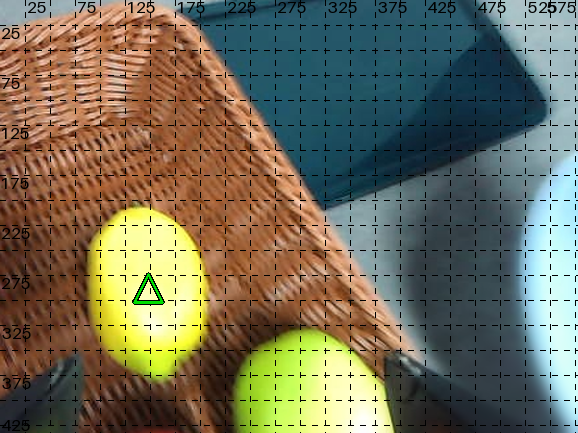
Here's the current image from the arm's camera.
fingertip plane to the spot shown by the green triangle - 13 centimetres
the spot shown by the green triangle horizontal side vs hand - left
